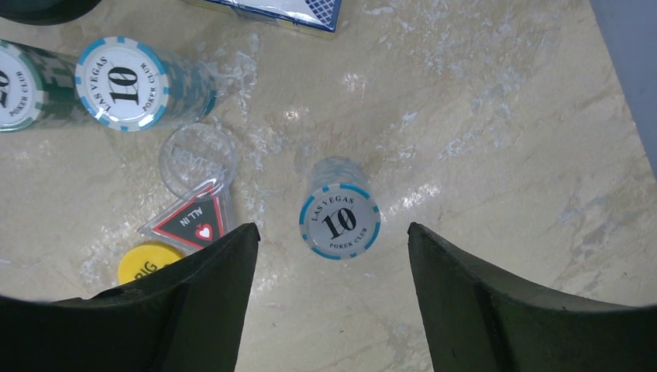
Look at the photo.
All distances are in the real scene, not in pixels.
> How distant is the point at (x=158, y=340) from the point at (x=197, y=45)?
Looks like 18.8 cm.
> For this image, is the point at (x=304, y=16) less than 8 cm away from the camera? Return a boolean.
False
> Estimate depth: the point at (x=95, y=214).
22.8 cm or so.
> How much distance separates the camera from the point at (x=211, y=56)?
I'd say 20.5 cm.
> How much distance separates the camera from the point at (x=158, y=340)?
It's roughly 6.5 cm from the lens.
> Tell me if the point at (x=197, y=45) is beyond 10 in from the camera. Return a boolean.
False
